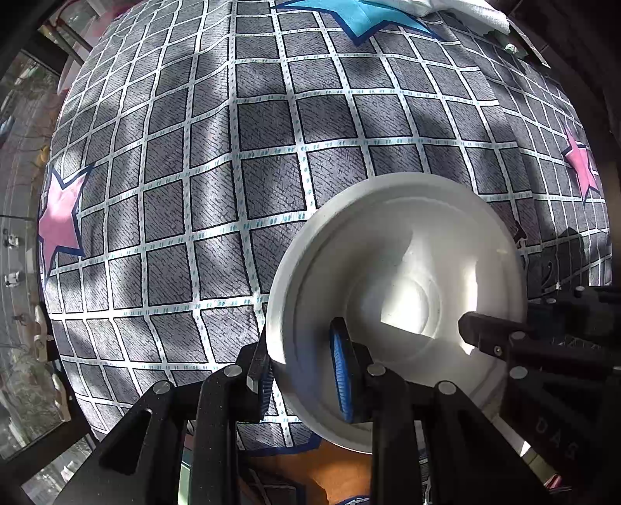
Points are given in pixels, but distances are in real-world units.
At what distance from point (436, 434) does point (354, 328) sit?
88 millimetres

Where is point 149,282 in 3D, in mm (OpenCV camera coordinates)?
(-142, 17, 181)

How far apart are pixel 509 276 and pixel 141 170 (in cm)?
30.6

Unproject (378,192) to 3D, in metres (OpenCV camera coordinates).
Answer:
(0.031, -0.032, 0.099)

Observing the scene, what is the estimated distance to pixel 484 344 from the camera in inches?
3.77

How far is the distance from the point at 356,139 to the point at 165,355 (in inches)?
10.00

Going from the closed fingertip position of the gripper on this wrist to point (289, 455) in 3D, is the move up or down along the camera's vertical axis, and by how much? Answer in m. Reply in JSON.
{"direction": "down", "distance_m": 0.151}

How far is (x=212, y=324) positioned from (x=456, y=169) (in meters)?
0.25

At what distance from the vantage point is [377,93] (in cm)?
17.3

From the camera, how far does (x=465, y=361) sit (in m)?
0.11

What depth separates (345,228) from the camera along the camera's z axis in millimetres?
110

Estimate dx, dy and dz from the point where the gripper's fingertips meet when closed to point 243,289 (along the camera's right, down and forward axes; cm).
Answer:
(-4.9, -1.6, 4.9)

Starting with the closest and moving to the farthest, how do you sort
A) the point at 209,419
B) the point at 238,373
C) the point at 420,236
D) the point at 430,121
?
the point at 209,419 < the point at 238,373 < the point at 420,236 < the point at 430,121

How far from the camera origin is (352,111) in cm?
17.4

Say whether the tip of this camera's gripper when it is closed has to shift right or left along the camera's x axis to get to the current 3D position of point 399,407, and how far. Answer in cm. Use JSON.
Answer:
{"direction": "right", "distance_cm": 2.7}

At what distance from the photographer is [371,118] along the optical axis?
0.17 metres

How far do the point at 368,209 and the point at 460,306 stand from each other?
0.274 ft

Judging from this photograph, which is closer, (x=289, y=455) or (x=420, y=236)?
(x=420, y=236)

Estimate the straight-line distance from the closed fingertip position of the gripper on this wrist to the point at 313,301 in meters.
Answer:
0.02

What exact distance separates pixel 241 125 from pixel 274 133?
3.1cm

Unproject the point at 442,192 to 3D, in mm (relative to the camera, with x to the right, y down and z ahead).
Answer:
(64, -34, 97)

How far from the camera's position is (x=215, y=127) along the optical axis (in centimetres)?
17.7

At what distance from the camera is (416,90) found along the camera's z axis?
17.2cm

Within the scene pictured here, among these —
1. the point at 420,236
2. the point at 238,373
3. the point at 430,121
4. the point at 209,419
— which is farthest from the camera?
the point at 430,121

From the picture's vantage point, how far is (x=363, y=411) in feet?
0.21

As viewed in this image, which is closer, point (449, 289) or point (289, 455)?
point (449, 289)

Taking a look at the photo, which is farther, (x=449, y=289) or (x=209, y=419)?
(x=449, y=289)
